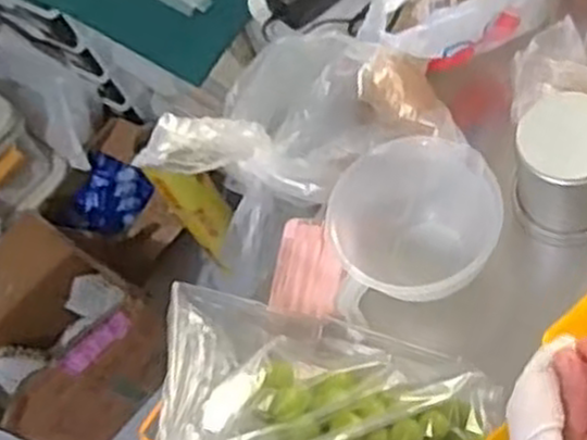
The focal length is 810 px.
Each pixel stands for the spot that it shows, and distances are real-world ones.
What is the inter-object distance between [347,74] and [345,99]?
0.022 meters

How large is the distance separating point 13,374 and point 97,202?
0.354 meters

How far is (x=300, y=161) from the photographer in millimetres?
790

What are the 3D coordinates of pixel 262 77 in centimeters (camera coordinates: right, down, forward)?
(-1.9, -13.2, 83.6)

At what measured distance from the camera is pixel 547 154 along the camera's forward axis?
720 mm

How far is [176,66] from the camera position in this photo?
1065 millimetres

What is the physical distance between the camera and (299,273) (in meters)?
0.799

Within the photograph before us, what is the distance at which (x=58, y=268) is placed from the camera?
1.559 meters

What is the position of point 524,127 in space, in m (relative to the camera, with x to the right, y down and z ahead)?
(0.210, -0.086, 0.730)

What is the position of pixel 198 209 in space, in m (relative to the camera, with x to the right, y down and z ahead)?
(-0.142, -0.012, 1.481)

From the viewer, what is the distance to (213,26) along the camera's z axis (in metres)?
1.052

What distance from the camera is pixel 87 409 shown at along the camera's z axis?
1468 mm

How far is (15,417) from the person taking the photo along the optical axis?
138.0cm

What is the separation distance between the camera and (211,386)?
65.7cm
